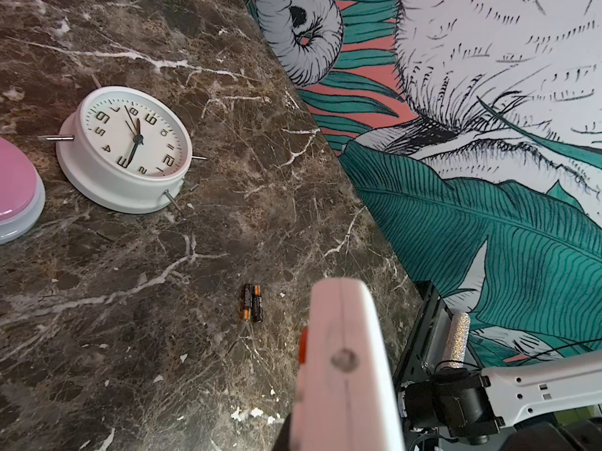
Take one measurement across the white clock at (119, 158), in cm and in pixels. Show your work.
True span ≈ 11.7 cm
Edges: (98, 202), (151, 96)
Span in pixels = √((151 − 98)² + (202 − 96)²) = 119 px
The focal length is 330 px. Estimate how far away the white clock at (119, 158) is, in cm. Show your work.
Distance = focal length × true span / span in pixels = 330 × 11.7 / 119 = 32.4 cm
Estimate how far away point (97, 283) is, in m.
0.300
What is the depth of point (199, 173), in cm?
42.4
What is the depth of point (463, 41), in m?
0.573
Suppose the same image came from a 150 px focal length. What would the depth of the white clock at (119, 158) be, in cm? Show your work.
Distance = focal length × true span / span in pixels = 150 × 11.7 / 119 = 14.7 cm
